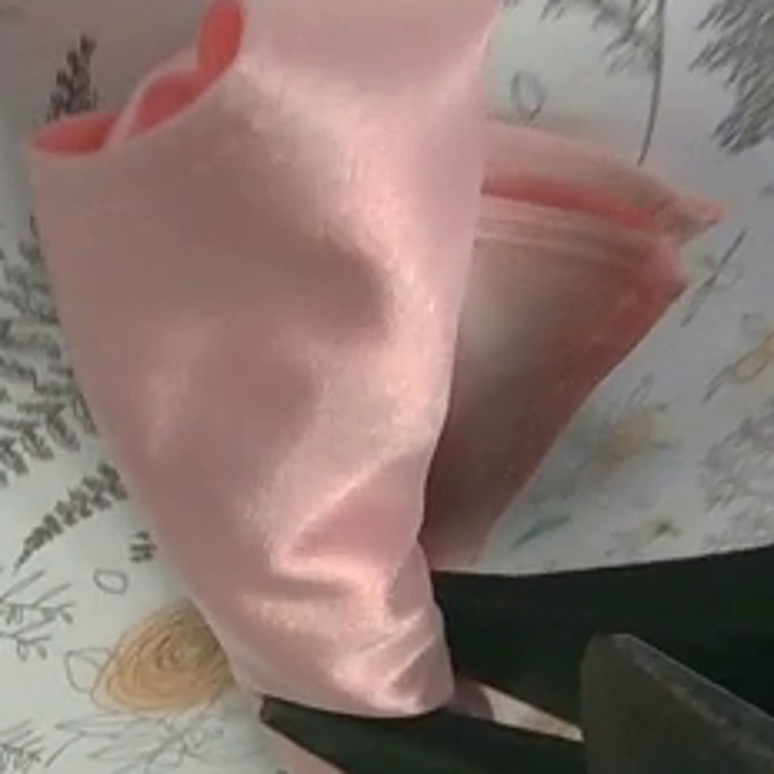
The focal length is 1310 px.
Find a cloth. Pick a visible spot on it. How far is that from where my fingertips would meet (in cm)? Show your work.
Where the fingertips would meet: pixel (238, 657), depth ~ 14.9 cm
Cloth: pixel (295, 351), depth ~ 15.6 cm
Forward = object depth - fingertip depth = 15.6 - 14.9 = 0.7 cm
Right of the fingertips ~ 0.7 cm
Down from the fingertips ~ -3.5 cm
Straight-line distance = sqrt(forward**2 + right**2 + down**2) = sqrt(0.7**2 + 0.7**2 + (-3.5)**2) = 3.6 cm
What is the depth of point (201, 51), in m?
0.13
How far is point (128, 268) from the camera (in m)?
0.15
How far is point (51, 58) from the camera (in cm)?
15.5
